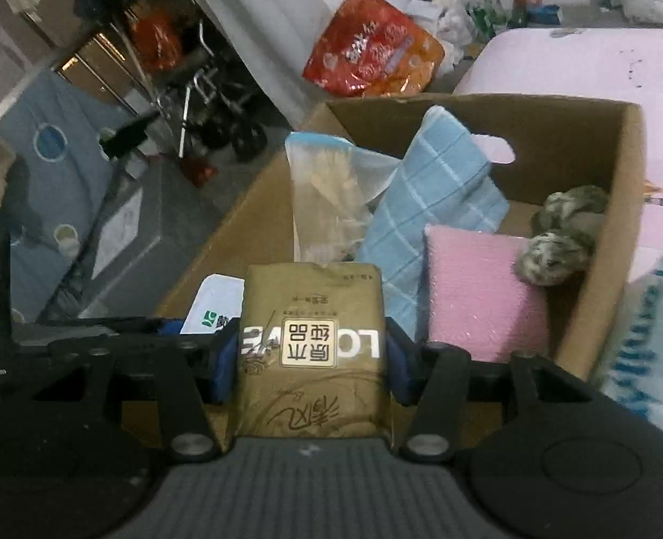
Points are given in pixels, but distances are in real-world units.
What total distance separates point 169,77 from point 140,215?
946mm

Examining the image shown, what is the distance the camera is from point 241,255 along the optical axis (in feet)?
1.166

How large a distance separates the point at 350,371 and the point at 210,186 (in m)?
1.717

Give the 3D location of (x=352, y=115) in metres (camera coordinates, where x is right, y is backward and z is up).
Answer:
(0.022, -0.372, 0.149)

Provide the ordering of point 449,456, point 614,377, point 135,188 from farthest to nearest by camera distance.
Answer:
point 135,188, point 614,377, point 449,456

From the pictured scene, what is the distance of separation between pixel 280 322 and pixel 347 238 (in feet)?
0.794

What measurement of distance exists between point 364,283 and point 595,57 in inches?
19.04

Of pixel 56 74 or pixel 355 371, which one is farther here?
pixel 56 74

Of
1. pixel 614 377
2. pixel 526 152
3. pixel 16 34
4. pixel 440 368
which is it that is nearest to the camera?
pixel 440 368

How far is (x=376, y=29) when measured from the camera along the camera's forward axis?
114.1 centimetres

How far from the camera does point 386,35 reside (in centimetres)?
115.6

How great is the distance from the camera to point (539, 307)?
0.246m

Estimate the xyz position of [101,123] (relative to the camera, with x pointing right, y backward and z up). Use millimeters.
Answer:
(-1190, -1743, 739)

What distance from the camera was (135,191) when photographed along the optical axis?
1161 mm

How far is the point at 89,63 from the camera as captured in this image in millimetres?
1736

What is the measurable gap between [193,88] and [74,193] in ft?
2.937

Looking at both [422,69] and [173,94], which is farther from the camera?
[173,94]

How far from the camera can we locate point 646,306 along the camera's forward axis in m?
0.143

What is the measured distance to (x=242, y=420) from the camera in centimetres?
9.5

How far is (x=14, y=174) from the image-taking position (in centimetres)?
147.3

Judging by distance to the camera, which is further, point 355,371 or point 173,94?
point 173,94

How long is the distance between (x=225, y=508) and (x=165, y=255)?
0.912 m

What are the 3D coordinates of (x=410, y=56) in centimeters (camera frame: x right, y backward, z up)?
(27.6, -120.5, 71.0)
